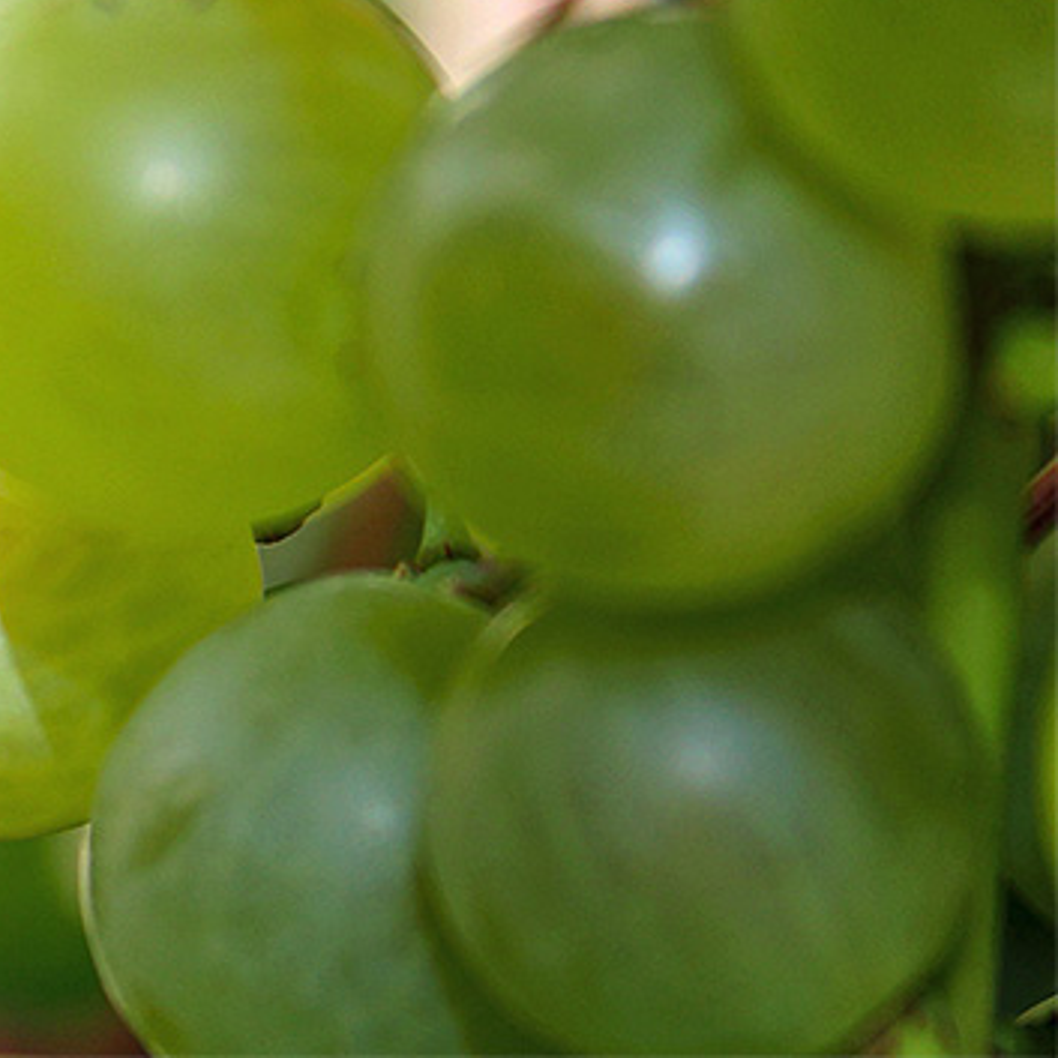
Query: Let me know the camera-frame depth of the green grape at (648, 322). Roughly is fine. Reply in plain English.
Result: From where the picture was taken, the green grape at (648, 322) is about 9 cm away.
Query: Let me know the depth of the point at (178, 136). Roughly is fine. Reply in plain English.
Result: From where the picture was taken, the point at (178, 136) is about 9 cm away.
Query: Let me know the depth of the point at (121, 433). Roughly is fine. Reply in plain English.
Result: From where the picture was taken, the point at (121, 433) is about 10 cm away.
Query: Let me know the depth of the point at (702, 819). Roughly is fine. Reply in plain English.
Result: From where the picture was taken, the point at (702, 819) is about 9 cm away.
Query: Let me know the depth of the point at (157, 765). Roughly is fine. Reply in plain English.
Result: From where the picture was taken, the point at (157, 765) is about 10 cm away.
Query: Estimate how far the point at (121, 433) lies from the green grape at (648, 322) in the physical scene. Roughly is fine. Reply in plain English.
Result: The segment joining the green grape at (648, 322) and the point at (121, 433) has a length of 2 cm.
